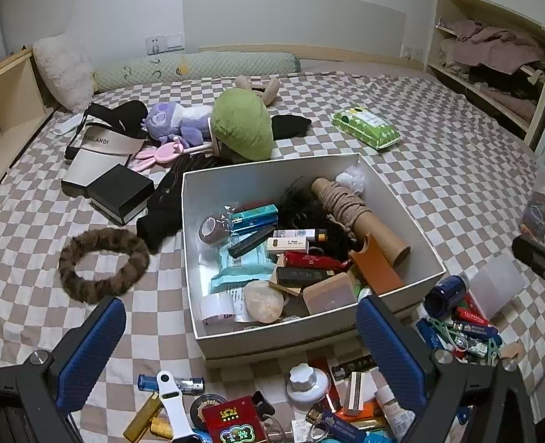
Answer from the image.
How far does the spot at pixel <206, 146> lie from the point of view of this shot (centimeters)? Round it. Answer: Roughly 62cm from the viewpoint.
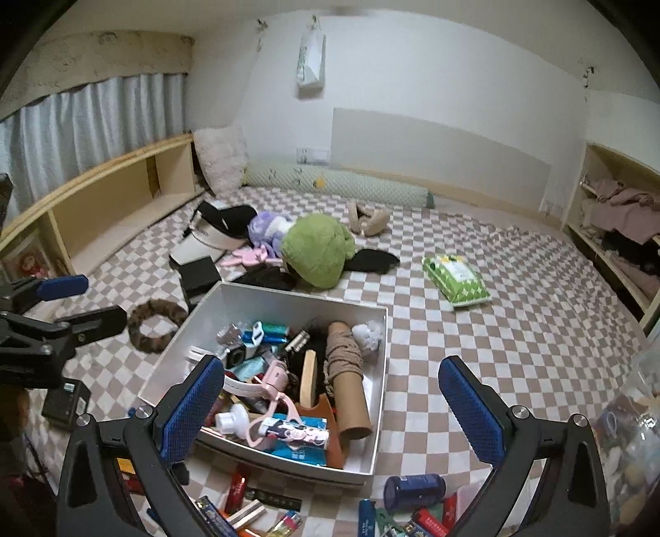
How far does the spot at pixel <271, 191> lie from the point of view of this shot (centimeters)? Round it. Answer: Roughly 111cm from the viewpoint.
